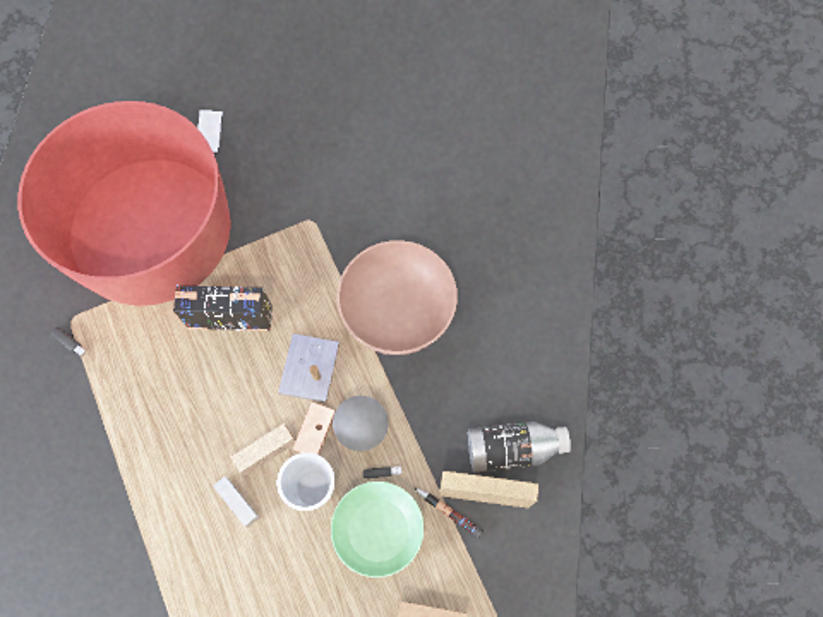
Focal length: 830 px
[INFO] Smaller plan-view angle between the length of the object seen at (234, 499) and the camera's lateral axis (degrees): 49 deg
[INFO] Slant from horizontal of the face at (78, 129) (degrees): 86 deg
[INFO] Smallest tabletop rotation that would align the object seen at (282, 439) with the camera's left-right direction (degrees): 33 deg
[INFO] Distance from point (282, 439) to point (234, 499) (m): 0.09 m
